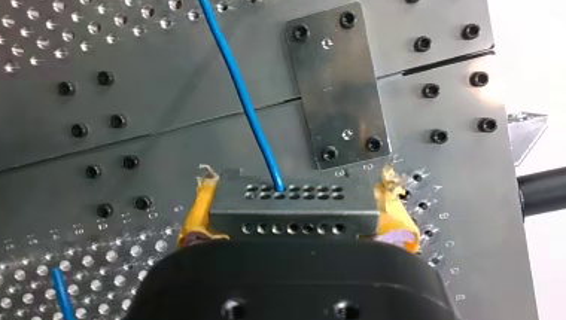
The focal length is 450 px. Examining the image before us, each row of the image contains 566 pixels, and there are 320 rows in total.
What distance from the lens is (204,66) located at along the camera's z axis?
0.333 meters

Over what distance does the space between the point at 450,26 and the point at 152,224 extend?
10.34 inches

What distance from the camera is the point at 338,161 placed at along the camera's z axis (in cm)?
32.7

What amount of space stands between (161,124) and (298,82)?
0.358 ft

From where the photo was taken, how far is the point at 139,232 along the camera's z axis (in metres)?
0.349

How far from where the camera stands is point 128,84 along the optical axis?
34.3 centimetres

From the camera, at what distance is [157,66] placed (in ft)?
1.107

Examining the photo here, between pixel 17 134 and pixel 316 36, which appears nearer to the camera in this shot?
pixel 316 36

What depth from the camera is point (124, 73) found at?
34.2 centimetres

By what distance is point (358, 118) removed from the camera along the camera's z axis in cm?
31.8

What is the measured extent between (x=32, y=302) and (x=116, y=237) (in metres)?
0.097

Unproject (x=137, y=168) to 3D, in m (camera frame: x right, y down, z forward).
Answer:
(-0.112, 0.007, 0.352)

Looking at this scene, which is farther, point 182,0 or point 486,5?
point 182,0

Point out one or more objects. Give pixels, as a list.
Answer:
- small grey connector block (291, 212)

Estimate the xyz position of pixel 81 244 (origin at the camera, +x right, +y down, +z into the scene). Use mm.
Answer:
(-160, 67, 359)

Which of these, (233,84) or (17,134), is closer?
(233,84)

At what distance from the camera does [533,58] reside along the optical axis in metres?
0.325

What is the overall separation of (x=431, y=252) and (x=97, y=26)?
0.297 m
